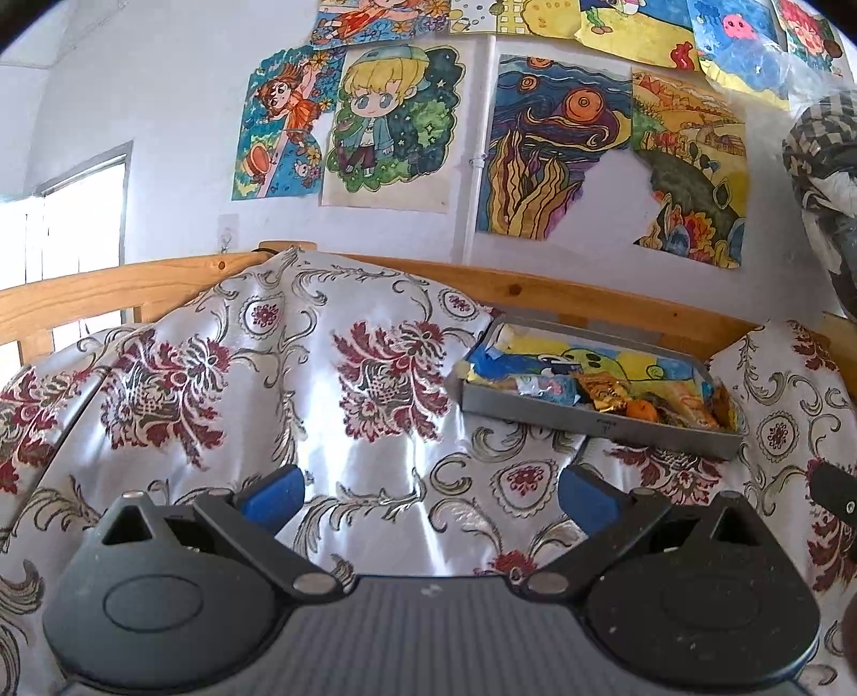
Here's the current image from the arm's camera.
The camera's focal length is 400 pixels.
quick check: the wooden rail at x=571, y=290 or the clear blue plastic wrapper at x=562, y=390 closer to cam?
The clear blue plastic wrapper.
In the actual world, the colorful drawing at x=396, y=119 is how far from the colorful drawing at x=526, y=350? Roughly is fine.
20 inches.
